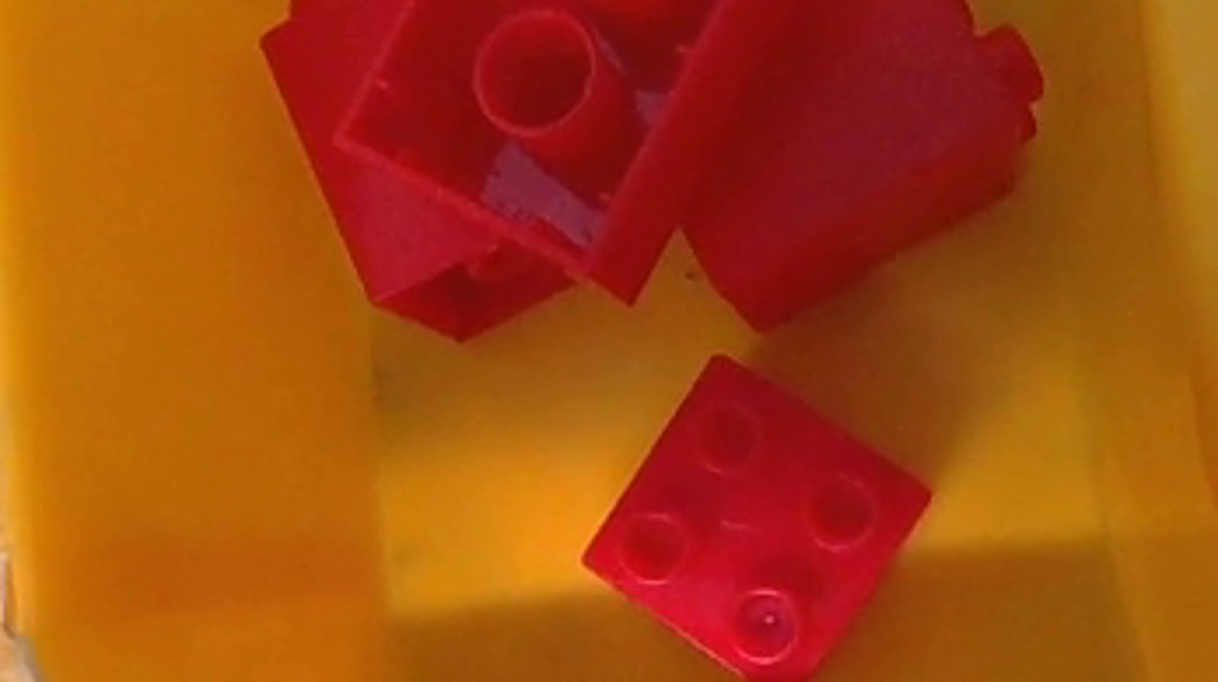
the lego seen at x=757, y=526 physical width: 3.1 centimetres
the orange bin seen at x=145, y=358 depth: 14.8 centimetres
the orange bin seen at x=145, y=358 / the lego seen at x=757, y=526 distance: 7.2 centimetres
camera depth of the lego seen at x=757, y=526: 16.4 centimetres
